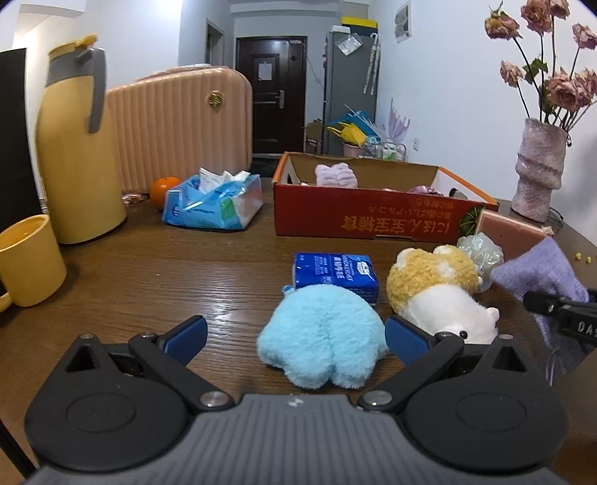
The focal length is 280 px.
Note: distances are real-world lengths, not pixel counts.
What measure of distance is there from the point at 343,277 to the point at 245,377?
118 millimetres

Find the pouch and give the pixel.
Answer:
(537,272)

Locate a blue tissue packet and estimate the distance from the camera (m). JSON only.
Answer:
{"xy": [335, 269], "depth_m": 0.252}

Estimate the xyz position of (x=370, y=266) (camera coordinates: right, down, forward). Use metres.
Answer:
(0.068, 0.016, 0.256)

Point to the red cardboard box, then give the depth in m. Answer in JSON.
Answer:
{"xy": [373, 220], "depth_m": 0.345}

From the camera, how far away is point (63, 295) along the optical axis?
0.227 metres

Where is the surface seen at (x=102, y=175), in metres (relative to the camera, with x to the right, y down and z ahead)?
(-0.283, -0.107, 0.322)

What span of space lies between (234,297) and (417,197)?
0.247 meters

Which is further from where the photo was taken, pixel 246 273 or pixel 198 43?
pixel 198 43

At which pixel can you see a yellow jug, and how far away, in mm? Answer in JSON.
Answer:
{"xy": [78, 149], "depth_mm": 273}

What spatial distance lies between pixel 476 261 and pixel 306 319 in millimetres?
195

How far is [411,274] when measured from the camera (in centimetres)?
20.5

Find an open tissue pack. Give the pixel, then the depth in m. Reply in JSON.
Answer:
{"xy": [212, 205], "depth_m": 0.361}

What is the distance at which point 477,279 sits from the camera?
225 mm

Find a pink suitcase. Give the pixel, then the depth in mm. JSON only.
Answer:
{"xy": [179, 123], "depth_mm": 420}

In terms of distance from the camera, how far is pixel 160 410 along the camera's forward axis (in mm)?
50

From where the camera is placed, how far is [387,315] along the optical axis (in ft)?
0.772

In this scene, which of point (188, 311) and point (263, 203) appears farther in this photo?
point (263, 203)

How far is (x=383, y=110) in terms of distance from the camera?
2.369 metres

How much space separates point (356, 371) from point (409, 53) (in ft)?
7.458

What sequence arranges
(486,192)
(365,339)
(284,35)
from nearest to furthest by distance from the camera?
(365,339) < (486,192) < (284,35)

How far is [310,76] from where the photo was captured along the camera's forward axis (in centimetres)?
389.5

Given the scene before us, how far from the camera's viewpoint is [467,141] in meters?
1.083
